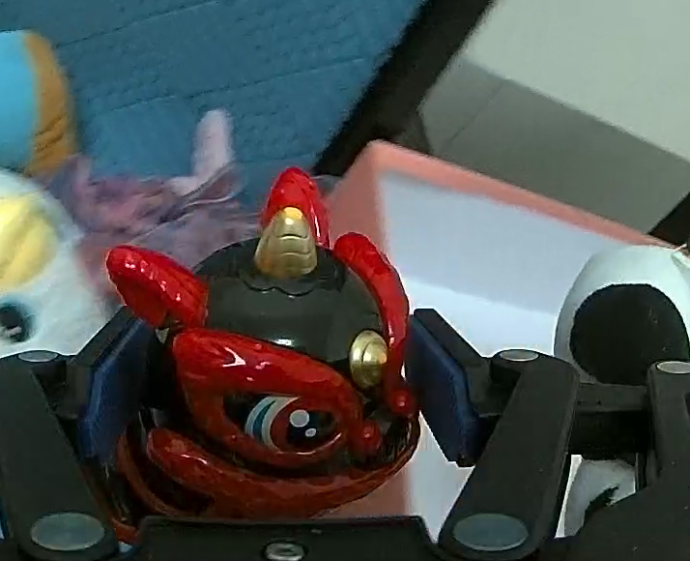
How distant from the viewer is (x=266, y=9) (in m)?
0.376

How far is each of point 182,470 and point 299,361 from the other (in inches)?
1.22

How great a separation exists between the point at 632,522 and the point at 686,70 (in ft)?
1.427

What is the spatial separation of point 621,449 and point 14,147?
1.148ft

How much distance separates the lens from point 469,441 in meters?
0.106

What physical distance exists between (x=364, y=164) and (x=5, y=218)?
19.8 cm

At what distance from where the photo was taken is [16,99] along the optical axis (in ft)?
1.134

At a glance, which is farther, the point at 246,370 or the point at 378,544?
the point at 246,370

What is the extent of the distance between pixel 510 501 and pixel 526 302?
0.490 metres

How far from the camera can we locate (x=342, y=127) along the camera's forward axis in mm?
433

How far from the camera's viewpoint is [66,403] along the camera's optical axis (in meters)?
0.101

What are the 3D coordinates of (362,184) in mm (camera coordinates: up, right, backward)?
(51, 10, -384)

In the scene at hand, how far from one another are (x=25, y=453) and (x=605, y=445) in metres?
0.076

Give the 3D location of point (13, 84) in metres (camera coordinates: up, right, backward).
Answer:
(0.099, -0.175, -0.342)

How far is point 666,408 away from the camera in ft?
0.283

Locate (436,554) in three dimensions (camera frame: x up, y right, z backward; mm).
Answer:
(-26, 9, -65)

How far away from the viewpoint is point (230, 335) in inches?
4.71

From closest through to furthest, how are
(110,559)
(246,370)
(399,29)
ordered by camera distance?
1. (110,559)
2. (246,370)
3. (399,29)

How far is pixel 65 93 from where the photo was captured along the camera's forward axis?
0.373 metres

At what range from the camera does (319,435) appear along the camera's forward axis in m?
0.125

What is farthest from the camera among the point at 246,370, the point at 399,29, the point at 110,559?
the point at 399,29

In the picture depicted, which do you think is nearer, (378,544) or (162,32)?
(378,544)

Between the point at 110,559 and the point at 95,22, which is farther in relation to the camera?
the point at 95,22
